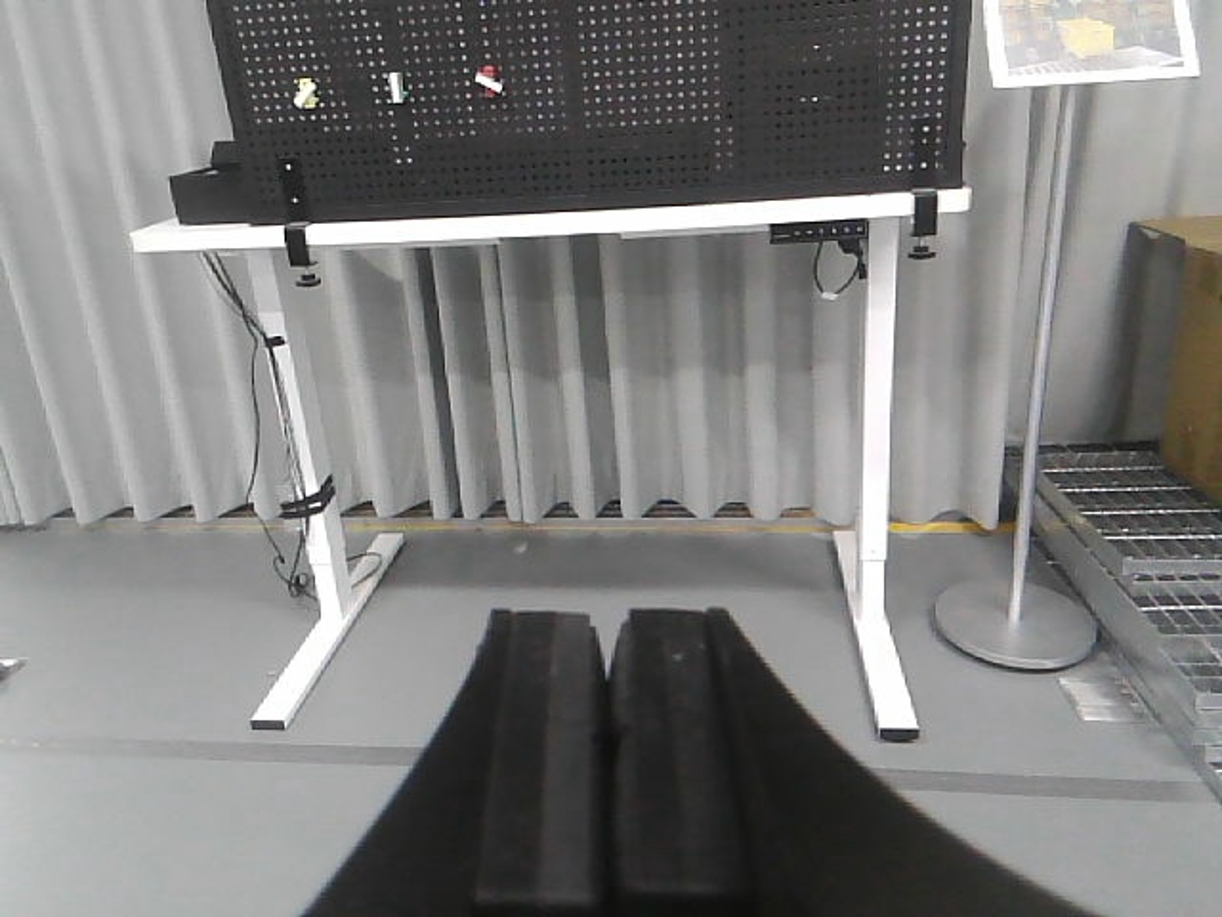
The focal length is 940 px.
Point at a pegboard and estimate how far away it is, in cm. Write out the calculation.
Pixel: (575, 115)
Opposite edges: (228, 112), (963, 112)
Span in pixels = 963 - 228 = 735 px
Physical span ≈ 98.3 cm
Distance = focal length · physical span / span in pixels = 940 · 98.3 / 735 = 125.7 cm
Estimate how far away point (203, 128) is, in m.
2.053
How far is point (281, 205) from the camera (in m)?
1.353
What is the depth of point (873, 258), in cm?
150.3
